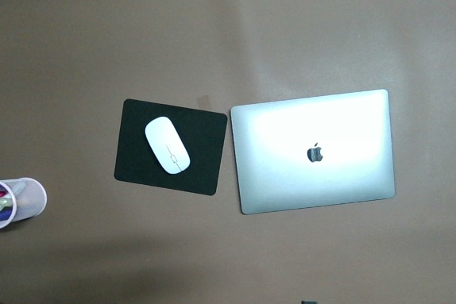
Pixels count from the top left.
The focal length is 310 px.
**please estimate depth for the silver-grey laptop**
596 millimetres.

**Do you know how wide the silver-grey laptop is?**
207 millimetres.

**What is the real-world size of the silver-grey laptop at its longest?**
301 millimetres.

